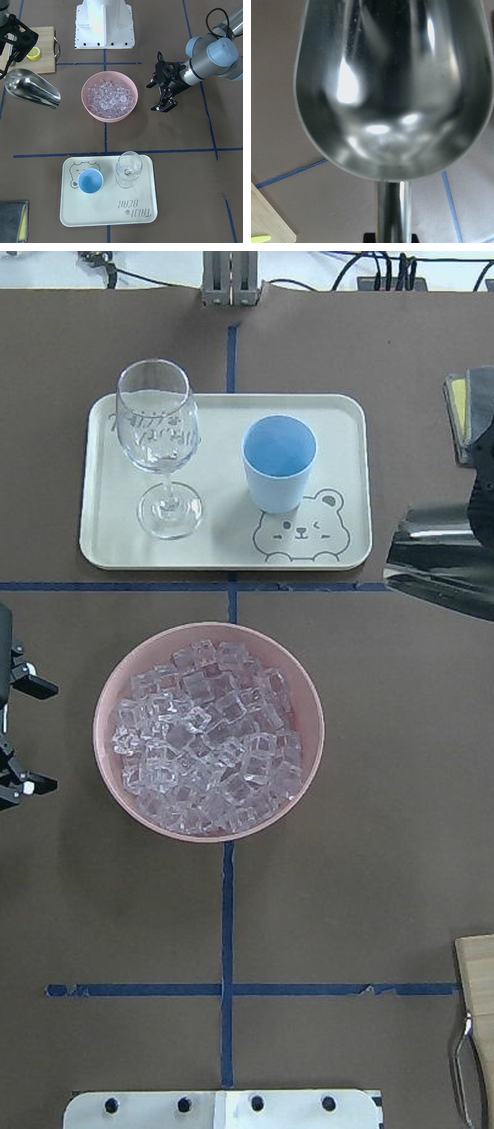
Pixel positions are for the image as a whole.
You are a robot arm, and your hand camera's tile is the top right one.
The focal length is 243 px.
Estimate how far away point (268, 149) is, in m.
0.409
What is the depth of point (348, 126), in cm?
14.3
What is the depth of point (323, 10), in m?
0.156
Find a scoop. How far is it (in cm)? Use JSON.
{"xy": [393, 80], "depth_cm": 14.7}
